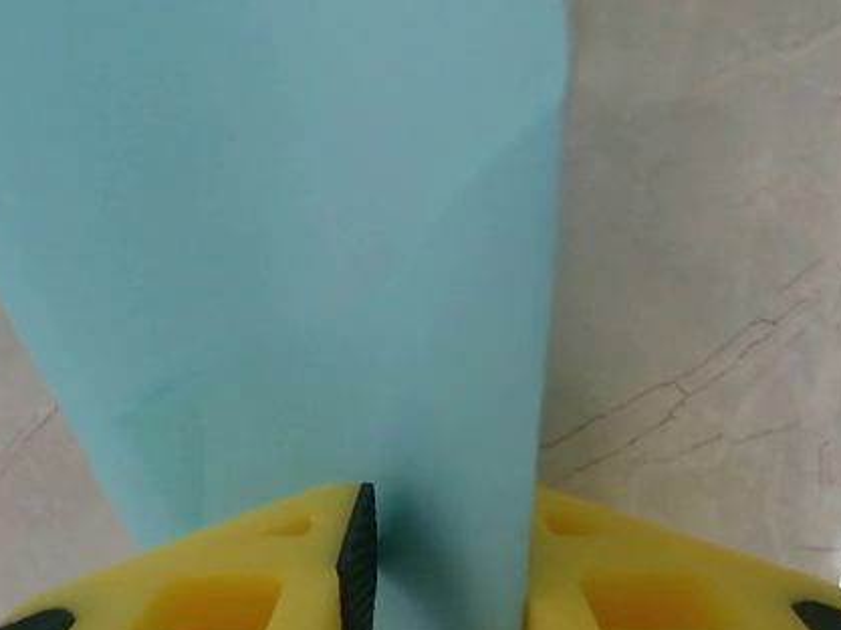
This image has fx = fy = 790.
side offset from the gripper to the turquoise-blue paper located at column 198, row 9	30 mm left
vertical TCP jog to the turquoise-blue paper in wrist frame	52 mm up
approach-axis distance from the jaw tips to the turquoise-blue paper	39 mm
